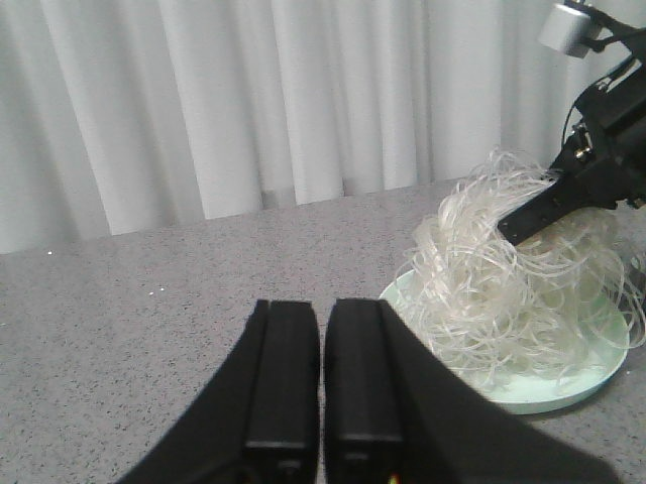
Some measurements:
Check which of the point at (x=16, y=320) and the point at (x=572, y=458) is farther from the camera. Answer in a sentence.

The point at (x=16, y=320) is further away.

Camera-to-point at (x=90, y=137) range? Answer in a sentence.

It's roughly 65.0 centimetres from the lens.

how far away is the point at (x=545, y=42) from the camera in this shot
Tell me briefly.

Looks like 32.5 centimetres.

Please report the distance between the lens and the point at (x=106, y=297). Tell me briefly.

Approximately 54.4 centimetres.

